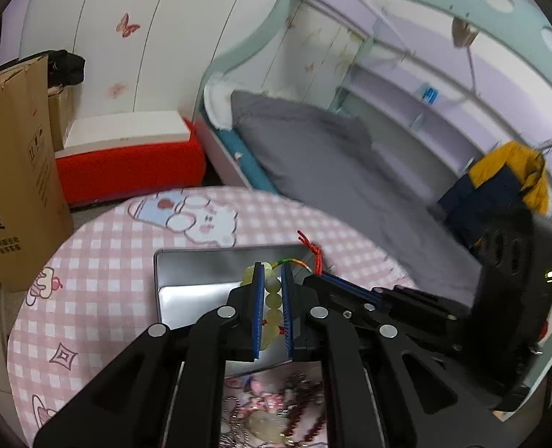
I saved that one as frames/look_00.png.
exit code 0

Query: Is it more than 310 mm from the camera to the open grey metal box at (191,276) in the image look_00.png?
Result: No
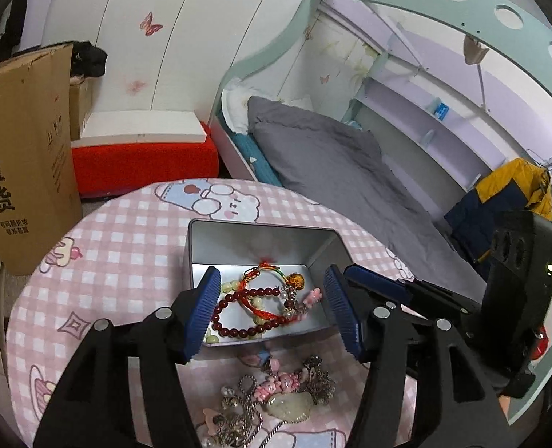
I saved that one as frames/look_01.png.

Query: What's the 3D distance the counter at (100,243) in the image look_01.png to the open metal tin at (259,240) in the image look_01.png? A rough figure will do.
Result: Approximately 157 mm
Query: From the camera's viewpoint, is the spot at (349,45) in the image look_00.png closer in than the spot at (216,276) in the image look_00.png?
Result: No
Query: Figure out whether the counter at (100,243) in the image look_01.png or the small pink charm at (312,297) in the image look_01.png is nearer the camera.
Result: The counter
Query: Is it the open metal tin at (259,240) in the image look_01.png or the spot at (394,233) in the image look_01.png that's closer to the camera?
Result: The open metal tin at (259,240) in the image look_01.png
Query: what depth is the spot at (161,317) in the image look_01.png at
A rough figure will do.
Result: Approximately 71 mm
